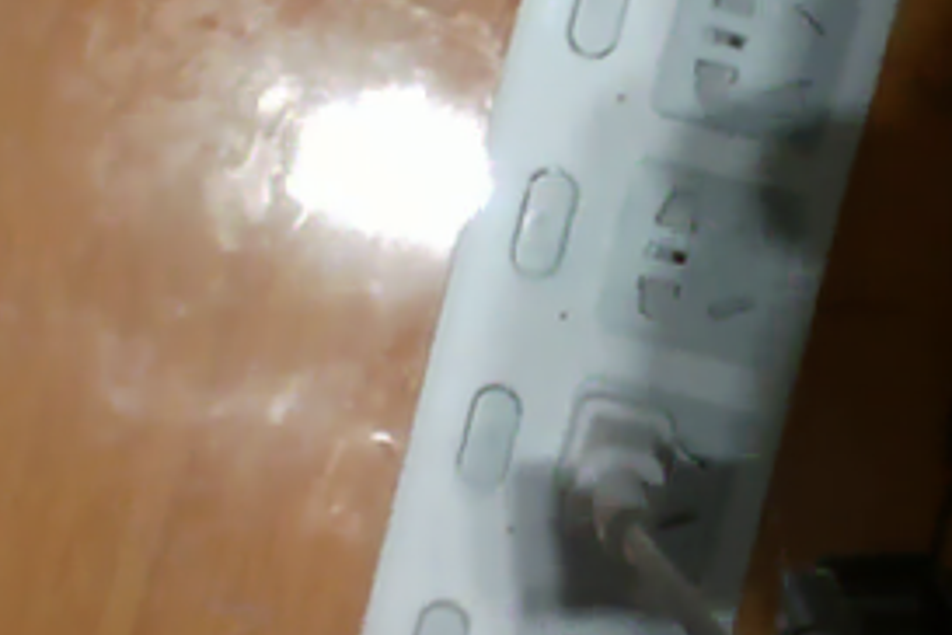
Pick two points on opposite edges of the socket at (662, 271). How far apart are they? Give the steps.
Real size ≈ 6.7 cm
Endpoints: (471, 220), (811, 311)
Size in pixels = √((811 − 471)² + (311 − 220)²) = 352 px
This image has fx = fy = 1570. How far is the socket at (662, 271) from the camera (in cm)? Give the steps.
Distance from the camera = focal length × real size / size in pixels = 1570 × 6.7 / 352 = 29.9 cm
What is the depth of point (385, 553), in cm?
30.2
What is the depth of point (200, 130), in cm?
32.4
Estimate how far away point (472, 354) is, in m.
0.298
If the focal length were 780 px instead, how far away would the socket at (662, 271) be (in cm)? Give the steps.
Distance from the camera = focal length × real size / size in pixels = 780 × 6.7 / 352 = 14.8 cm
